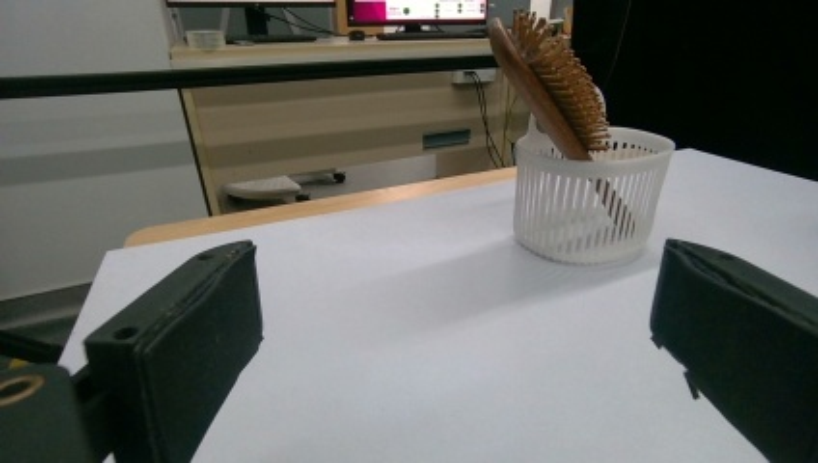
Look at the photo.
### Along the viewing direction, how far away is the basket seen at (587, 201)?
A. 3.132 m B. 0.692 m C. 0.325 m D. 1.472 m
C

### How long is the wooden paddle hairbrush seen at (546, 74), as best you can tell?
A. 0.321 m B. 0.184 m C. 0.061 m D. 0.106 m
D

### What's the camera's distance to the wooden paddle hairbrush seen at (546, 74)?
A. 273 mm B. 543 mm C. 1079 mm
A

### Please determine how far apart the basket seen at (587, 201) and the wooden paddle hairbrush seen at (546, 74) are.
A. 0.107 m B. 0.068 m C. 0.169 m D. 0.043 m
A

